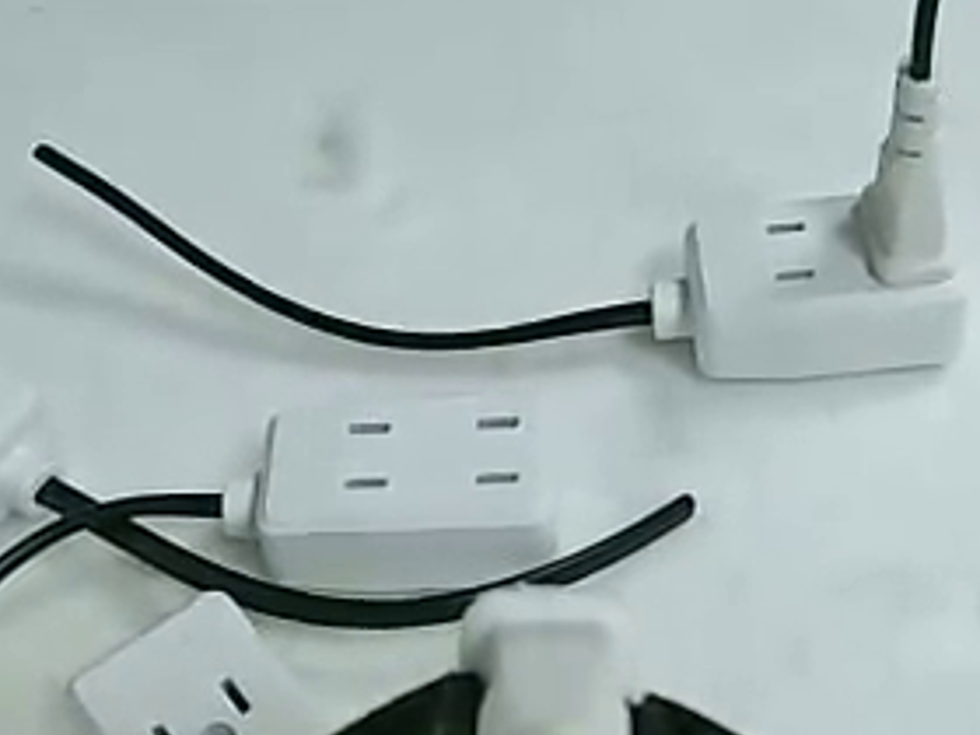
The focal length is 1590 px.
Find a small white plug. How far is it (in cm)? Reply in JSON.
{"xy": [904, 204], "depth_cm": 27.2}
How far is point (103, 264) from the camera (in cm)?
32.2
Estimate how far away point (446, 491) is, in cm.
26.1
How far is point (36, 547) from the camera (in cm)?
27.5
